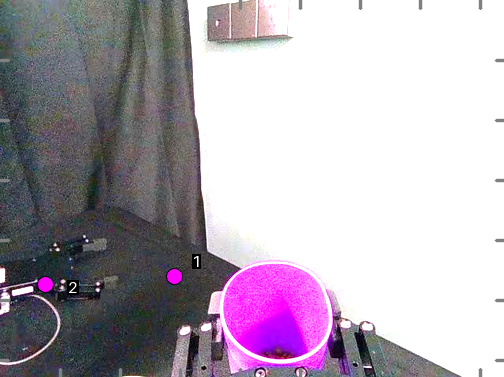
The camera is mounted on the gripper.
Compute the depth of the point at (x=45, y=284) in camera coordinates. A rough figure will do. 16 inches.
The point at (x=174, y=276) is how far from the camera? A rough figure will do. 24 inches.
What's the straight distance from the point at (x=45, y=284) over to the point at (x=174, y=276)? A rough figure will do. 10 inches.
